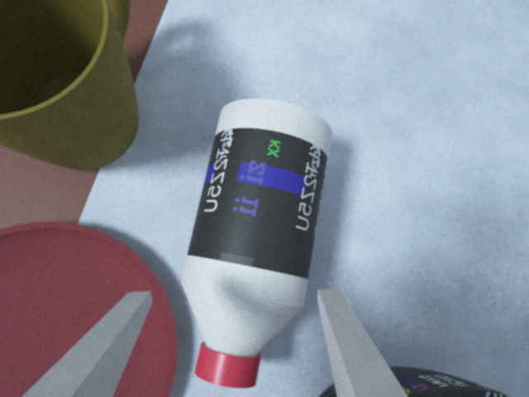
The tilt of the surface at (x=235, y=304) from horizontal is 36°.
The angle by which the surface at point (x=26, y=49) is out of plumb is 6°.
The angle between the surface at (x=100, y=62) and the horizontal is 89°.
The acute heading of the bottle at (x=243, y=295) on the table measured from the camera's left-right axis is 79°.
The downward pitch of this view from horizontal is 77°.
